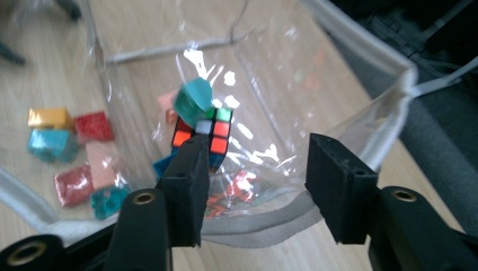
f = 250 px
0.01 metres: is the yellow brick wider than that?
=> Yes
What's the camera depth reading for the yellow brick? A rough figure will do. Answer in a sentence.
=> It's about 0.24 metres away.
